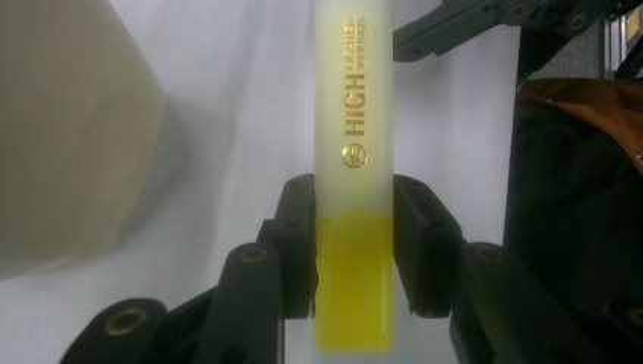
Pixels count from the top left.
Is the spot at pixel (x=20, y=299) nearer than 9 inches to the camera or not?
(A) No
(B) Yes
B
Which lies at a shorter distance from the camera: the spot at pixel (x=15, y=134) or the spot at pixel (x=255, y=119)?
(A) the spot at pixel (x=15, y=134)
(B) the spot at pixel (x=255, y=119)
A
Which is further off, the spot at pixel (x=135, y=200) or the spot at pixel (x=234, y=82)?
(A) the spot at pixel (x=135, y=200)
(B) the spot at pixel (x=234, y=82)
B
How far does the spot at pixel (x=191, y=231) lie from the point of view of this shot?
(A) 0.6 inches
(B) 1.2 inches
(C) 2.6 inches
(D) 5.3 inches
D
How long would a straight line from the spot at pixel (x=20, y=299) to the spot at pixel (x=15, y=134) be?
(A) 1.8 inches
(B) 15.1 inches
(C) 3.6 inches
(D) 7.4 inches
C
what is distance of the spot at pixel (x=219, y=78) to the camera
(A) 2.9 inches
(B) 5.9 inches
(C) 11.9 inches
(D) 24.0 inches
B
